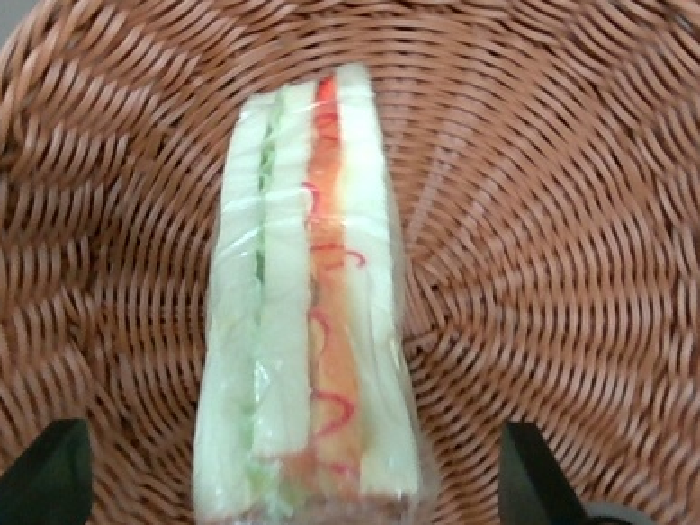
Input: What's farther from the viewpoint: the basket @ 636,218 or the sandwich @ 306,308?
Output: The basket is the farther one.
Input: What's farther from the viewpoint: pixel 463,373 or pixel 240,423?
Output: Pixel 463,373 is the farther one.
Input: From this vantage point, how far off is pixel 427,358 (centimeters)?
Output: Approximately 26.4 cm.
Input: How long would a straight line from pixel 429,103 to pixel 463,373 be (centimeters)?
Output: Roughly 10.1 cm in a straight line.
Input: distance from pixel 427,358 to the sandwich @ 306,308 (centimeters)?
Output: Best guess: 10.2 cm.
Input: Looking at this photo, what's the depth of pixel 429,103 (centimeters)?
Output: Its depth is about 25.0 cm.
